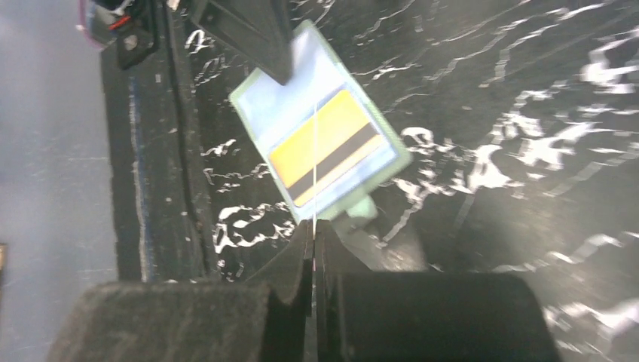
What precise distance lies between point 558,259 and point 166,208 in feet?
1.14

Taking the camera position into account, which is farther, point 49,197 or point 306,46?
point 49,197

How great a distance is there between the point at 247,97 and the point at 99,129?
256 millimetres

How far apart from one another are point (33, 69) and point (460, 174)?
2.270 ft

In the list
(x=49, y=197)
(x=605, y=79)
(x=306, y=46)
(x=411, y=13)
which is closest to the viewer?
(x=605, y=79)

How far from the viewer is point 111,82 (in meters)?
0.43

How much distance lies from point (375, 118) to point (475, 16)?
96 mm

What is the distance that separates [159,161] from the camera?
368 mm

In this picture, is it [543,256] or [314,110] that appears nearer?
[543,256]

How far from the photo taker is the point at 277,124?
281mm

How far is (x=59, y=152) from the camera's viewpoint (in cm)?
47.4

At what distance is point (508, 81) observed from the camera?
21.0cm

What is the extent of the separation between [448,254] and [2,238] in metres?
0.68

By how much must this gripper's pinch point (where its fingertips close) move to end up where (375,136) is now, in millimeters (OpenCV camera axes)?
(42, -53, 88)

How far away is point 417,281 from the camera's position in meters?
0.03

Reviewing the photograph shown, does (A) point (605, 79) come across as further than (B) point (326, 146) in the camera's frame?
No

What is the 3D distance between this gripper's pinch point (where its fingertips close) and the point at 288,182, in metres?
0.12

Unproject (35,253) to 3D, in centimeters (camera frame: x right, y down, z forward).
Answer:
(-41.7, 10.0, 47.3)

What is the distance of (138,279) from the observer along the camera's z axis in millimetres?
356

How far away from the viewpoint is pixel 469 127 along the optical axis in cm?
21.8

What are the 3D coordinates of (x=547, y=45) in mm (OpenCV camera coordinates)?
(142, -87, 202)

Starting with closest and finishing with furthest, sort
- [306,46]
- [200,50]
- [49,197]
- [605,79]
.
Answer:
[605,79] → [306,46] → [200,50] → [49,197]

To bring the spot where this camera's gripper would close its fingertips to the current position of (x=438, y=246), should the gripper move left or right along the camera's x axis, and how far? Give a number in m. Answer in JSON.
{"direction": "right", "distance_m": 0.081}

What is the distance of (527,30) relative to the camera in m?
0.21

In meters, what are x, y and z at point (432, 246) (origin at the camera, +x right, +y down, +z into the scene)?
(0.076, 0.042, 0.220)

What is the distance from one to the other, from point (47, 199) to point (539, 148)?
60.6cm

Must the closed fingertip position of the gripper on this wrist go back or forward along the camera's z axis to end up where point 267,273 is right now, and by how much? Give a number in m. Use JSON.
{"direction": "back", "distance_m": 0.066}
